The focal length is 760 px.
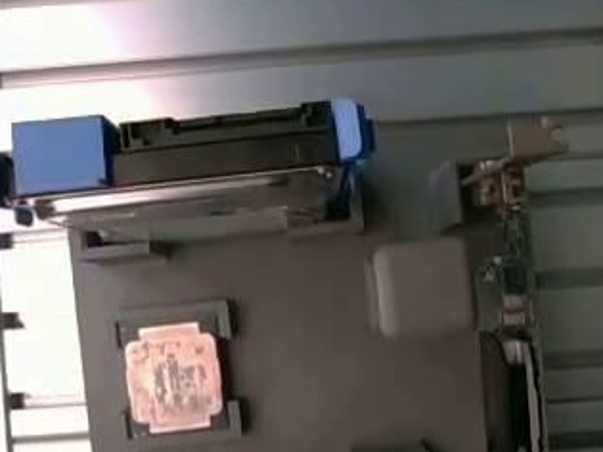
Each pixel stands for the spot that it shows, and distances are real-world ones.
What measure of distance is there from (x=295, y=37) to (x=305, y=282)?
0.121 meters

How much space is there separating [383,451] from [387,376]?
0.116ft

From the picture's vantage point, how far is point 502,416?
11.41 inches

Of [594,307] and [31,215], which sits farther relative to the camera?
[594,307]

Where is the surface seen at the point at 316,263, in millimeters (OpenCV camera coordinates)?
(7, 18, 363)

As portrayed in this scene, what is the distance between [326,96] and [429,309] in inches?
7.01

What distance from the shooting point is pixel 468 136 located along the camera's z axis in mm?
371

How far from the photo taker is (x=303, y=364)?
35.9cm

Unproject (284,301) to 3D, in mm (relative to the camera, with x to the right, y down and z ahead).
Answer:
(-8, 37, 362)

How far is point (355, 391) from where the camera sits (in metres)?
0.357

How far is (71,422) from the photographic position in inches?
14.45

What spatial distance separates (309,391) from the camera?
357mm

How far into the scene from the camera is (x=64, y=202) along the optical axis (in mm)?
223

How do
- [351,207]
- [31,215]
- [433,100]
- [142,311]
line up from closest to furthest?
1. [31,215]
2. [351,207]
3. [142,311]
4. [433,100]

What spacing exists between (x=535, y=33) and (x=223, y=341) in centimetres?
21.6

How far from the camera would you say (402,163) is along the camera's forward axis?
14.53 inches

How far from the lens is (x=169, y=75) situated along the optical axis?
0.381m

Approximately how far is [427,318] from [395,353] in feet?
0.451

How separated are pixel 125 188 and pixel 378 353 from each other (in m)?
0.178

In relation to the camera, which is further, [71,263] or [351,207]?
[71,263]

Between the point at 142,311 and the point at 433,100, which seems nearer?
the point at 142,311

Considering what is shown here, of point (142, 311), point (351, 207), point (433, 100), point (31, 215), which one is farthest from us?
point (433, 100)

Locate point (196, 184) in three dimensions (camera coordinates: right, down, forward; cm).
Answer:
(-3.0, -1.2, 22.2)
